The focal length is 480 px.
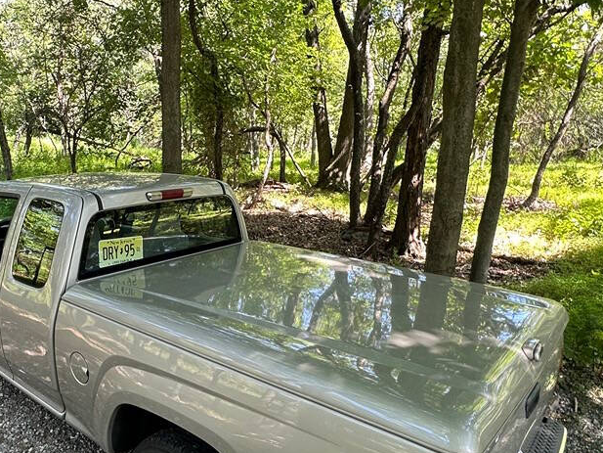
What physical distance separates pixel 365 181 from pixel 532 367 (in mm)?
11279

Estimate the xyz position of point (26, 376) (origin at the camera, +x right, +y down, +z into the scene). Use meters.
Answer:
(-1.81, 0.99, 2.77)

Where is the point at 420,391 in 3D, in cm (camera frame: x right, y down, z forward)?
(39, 59, 175)

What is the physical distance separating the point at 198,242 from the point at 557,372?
2.26 meters

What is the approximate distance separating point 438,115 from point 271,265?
6811 millimetres

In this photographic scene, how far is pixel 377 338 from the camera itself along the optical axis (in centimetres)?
219

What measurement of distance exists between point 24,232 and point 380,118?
7878 mm

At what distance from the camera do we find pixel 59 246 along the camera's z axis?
256 cm

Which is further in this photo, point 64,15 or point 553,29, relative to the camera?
point 64,15

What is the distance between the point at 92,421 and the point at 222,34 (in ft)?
30.1

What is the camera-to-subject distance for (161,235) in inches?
124

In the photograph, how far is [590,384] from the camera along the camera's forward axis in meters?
4.54

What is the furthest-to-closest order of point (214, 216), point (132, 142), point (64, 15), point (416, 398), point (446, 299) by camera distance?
point (132, 142) → point (64, 15) → point (214, 216) → point (446, 299) → point (416, 398)

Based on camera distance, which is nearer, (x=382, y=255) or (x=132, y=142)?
(x=382, y=255)

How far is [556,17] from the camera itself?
7.43 meters

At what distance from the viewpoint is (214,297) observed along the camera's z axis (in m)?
2.44

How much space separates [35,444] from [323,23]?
14329 mm

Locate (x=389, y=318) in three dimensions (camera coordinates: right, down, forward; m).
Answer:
(0.39, 0.46, 2.43)

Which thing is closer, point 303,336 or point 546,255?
point 303,336

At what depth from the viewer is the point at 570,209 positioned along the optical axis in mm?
12779

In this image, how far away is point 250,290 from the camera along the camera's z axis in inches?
104

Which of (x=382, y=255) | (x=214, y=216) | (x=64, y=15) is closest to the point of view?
(x=214, y=216)

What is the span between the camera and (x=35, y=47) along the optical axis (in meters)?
12.6
